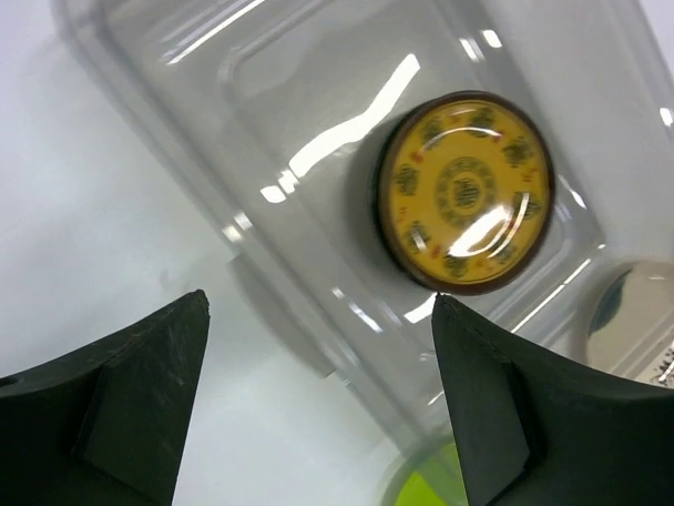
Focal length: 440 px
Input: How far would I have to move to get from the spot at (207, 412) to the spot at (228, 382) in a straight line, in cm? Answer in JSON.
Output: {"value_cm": 2.8}
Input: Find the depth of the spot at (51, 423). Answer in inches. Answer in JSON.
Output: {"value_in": 2.6}
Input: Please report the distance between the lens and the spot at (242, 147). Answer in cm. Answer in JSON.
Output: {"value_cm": 31.7}
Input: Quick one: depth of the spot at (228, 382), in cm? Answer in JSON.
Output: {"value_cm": 33.5}
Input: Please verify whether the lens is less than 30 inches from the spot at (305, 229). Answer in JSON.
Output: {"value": true}
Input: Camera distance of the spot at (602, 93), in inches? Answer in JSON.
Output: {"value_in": 15.5}
